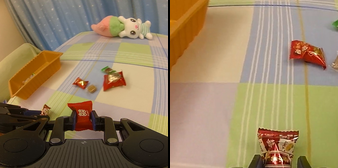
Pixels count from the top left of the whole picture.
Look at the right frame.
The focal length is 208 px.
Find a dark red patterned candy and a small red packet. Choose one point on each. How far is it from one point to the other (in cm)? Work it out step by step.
Dark red patterned candy: pixel (276, 156), depth ≈ 15.5 cm
Small red packet: pixel (308, 53), depth ≈ 24.1 cm
Gap across the image ≈ 11.0 cm
Depth gap = 24.1 − 15.5 = 8.6 cm
Straight-line distance = √(gap across the image² + depth gap²) = √(11.0² + 8.6²) = 14.0 cm
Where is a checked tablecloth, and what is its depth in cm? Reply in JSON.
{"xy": [202, 106], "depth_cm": 21.3}
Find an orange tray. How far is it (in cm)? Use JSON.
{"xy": [180, 25], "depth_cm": 19.0}
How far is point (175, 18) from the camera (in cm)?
28.9
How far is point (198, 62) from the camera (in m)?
0.246
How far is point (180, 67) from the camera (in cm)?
24.1
